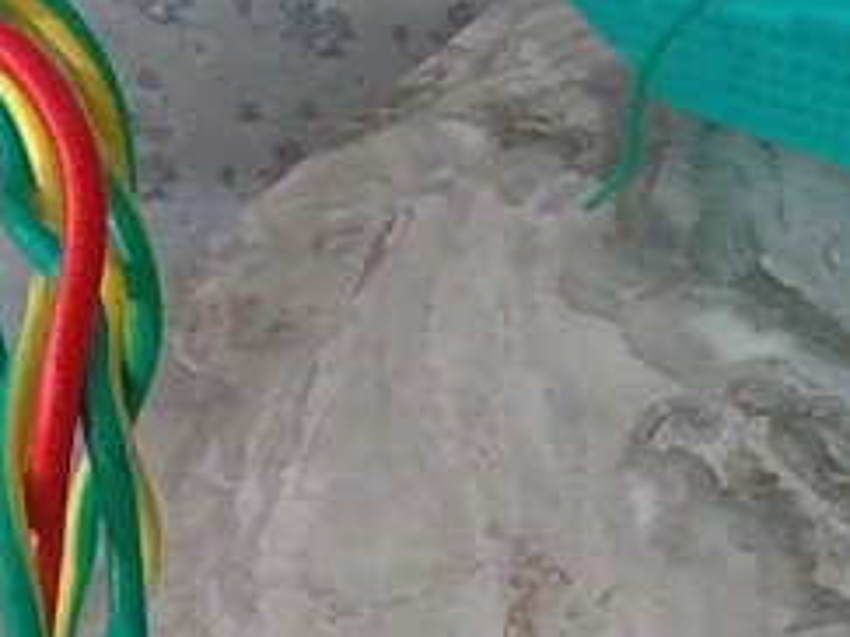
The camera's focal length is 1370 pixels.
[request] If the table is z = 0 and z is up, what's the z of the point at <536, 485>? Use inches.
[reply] It's 0.0 inches up.
